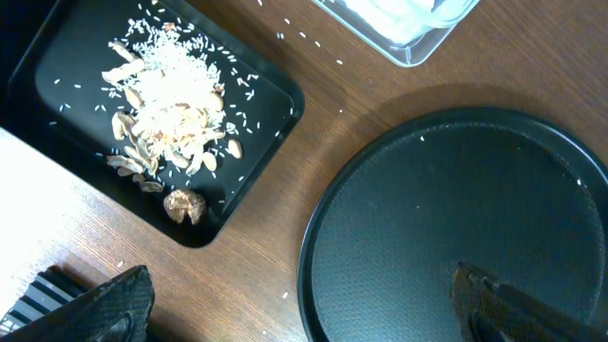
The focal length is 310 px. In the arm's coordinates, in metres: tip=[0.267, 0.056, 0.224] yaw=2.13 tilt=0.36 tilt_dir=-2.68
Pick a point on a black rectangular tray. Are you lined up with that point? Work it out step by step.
Black rectangular tray: at (68, 55)
Where the gripper would land: (296, 183)
Error right in the picture ≈ -0.228 m
Error up in the picture ≈ 0.129 m
Picture right, in the arm's axes = (cos(yaw), sin(yaw)) = (cos(2.13), sin(2.13)) = (-0.531, 0.848)
Picture up, in the arm's axes = (-sin(yaw), cos(yaw)) = (-0.848, -0.531)
Move = error right × picture right + error up × picture up = -0.228 × (-0.531, 0.848) + 0.129 × (-0.848, -0.531) = (0.012, -0.262) m
Target = tip + move = (0.267, 0.056) + (0.012, -0.262) = (0.279, -0.206) m
Distance to move = √(0.012² + (-0.262)²) = 0.262 m
Lined up (within 0.02 m)? 0.262 ≥ 0.02, so no
